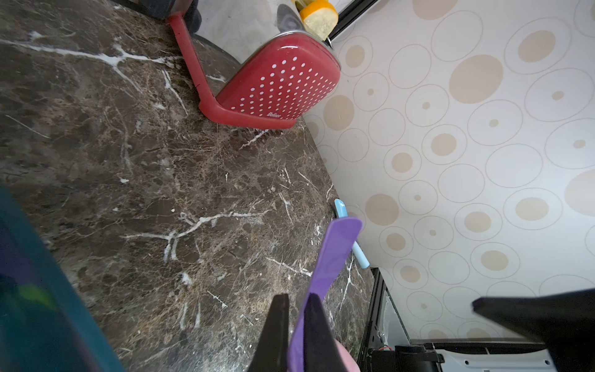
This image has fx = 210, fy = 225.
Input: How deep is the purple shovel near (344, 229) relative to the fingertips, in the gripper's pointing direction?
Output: 0.007 m.
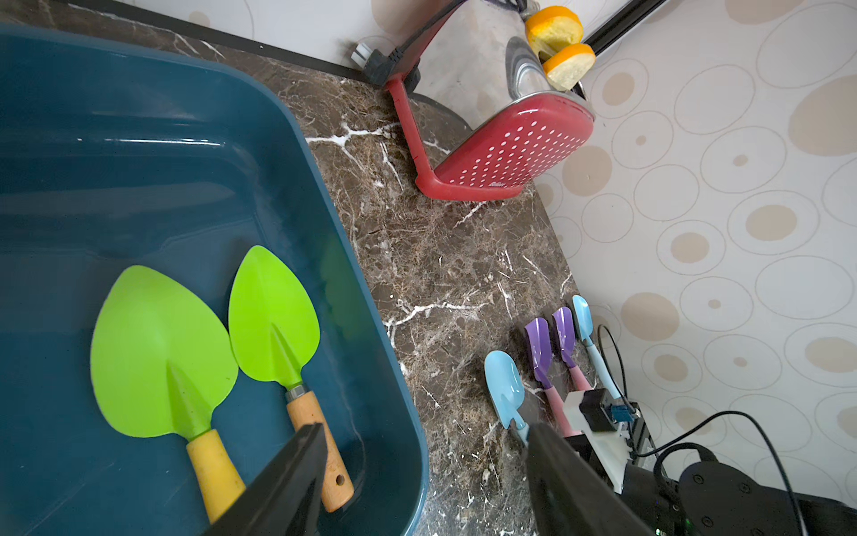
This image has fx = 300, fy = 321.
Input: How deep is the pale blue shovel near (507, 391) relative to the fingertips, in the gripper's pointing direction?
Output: 0.235 m.
